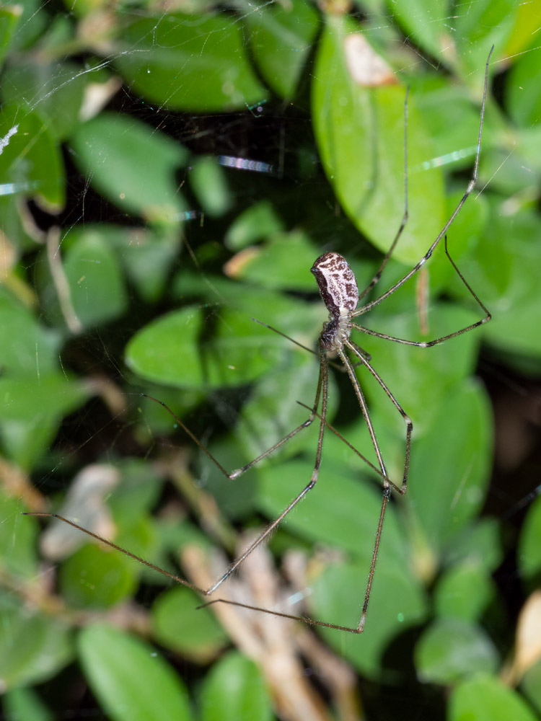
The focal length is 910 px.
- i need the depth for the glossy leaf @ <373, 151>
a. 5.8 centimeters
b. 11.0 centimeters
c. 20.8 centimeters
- a
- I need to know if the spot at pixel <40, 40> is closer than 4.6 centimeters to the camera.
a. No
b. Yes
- a
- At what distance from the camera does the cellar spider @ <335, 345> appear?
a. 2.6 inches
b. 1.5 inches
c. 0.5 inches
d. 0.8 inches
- a
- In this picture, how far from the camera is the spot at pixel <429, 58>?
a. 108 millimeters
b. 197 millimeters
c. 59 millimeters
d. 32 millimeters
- c
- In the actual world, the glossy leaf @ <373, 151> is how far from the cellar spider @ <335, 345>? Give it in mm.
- 15 millimeters
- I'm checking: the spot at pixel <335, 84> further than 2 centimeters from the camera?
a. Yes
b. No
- a
